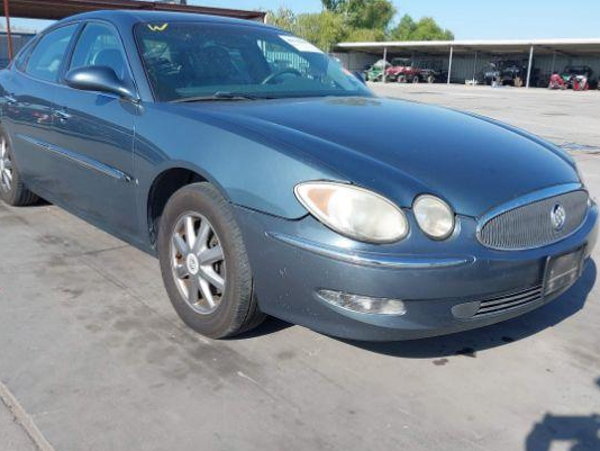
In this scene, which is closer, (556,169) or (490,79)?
(556,169)

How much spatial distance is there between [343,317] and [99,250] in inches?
90.9

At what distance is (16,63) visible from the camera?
4.85 metres

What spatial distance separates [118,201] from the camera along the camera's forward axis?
3.32 meters

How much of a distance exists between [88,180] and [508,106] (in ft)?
61.8

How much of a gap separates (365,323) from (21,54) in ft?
13.3

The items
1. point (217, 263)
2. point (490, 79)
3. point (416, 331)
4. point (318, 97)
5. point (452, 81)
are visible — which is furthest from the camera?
point (452, 81)

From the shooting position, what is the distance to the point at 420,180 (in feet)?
7.85

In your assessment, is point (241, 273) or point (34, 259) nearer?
point (241, 273)

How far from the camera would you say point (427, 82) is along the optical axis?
47.9m

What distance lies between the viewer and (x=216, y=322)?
275 cm

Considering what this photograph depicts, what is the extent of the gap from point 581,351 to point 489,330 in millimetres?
421

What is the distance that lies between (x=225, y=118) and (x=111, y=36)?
1.24 meters

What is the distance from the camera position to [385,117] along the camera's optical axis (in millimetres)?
3169

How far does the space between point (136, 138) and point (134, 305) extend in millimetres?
886

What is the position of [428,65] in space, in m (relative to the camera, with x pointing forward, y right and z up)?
(54.42, 11.67, 14.48)

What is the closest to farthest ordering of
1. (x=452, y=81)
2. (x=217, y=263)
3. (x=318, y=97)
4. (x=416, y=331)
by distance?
1. (x=416, y=331)
2. (x=217, y=263)
3. (x=318, y=97)
4. (x=452, y=81)

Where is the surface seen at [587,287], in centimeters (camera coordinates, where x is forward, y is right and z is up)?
(369, 174, -37)

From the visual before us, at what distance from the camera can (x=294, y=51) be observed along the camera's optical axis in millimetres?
3984

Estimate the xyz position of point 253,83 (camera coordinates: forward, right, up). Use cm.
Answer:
(346, -27, 82)

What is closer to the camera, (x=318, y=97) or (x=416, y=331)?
(x=416, y=331)

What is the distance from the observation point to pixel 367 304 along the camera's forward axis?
2293mm

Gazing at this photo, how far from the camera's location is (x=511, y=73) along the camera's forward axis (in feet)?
143
